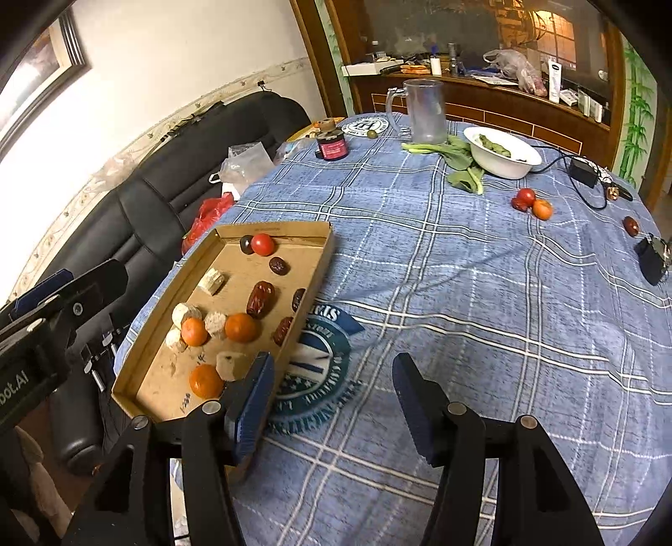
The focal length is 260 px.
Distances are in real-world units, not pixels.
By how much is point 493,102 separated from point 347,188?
2.520 ft

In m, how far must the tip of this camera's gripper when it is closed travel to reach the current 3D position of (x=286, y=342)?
0.106

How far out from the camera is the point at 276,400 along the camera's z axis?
0.226m

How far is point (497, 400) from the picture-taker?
17.8cm

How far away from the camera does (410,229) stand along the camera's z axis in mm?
322

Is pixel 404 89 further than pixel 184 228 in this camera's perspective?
No

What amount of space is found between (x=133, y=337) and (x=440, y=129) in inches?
25.54

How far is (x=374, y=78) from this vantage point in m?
0.890

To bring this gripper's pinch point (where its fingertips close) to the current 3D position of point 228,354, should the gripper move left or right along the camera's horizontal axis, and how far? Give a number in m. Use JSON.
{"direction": "left", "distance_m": 0.100}

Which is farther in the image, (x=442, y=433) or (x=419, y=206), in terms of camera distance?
(x=419, y=206)

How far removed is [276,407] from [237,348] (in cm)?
8.1

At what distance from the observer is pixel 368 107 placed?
1.084m

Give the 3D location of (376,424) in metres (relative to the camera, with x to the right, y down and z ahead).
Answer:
(0.037, 0.114, 0.195)

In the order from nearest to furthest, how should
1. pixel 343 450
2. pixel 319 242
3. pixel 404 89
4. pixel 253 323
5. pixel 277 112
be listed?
pixel 343 450
pixel 253 323
pixel 319 242
pixel 404 89
pixel 277 112

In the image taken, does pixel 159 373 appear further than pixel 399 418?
Yes

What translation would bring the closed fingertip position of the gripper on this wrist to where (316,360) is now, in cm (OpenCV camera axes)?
(-1.7, 3.2, 11.5)

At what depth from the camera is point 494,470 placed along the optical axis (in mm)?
141

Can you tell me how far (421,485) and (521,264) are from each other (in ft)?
0.859

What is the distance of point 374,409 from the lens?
204 millimetres

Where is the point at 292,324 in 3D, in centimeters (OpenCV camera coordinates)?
(-3.6, 3.1, 23.2)

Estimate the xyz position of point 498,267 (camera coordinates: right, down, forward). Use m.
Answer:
(0.194, -0.026, 0.256)

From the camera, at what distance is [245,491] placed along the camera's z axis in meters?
0.172

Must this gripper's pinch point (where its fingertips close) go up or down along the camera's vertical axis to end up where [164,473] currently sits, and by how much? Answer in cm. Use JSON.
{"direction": "down", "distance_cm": 1.9}

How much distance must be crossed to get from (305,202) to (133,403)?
389 mm

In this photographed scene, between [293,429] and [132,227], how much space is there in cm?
110.7

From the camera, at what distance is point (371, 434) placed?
19.0cm

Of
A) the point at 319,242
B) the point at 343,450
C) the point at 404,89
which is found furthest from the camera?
the point at 404,89
